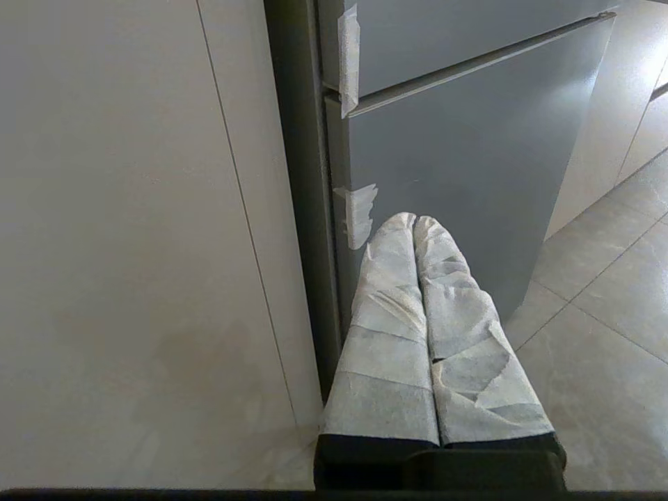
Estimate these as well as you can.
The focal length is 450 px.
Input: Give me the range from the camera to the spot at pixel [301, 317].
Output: 804 mm
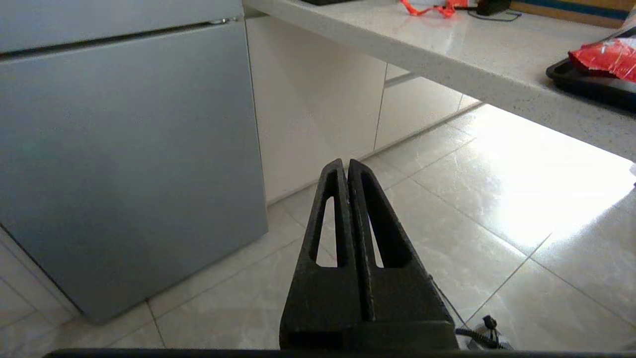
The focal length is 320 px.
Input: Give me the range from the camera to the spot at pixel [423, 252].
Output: 1179 mm
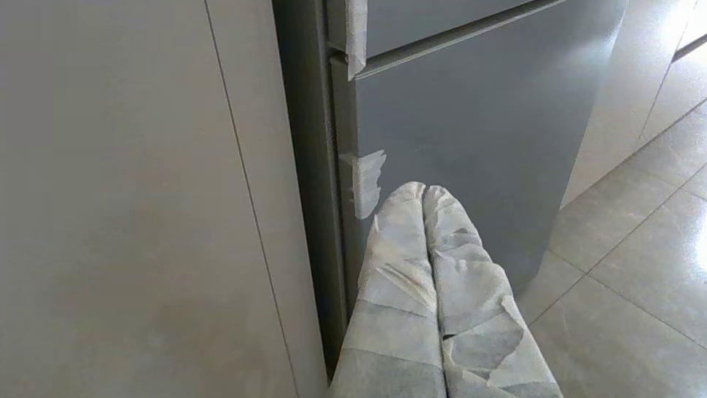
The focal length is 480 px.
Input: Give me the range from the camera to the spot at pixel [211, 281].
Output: 621 mm
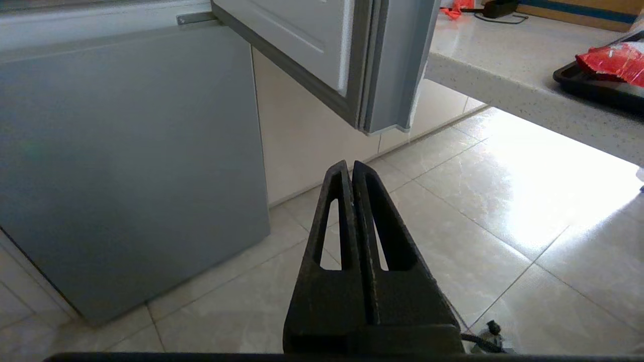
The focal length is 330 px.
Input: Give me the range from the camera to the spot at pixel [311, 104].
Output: 1114 mm
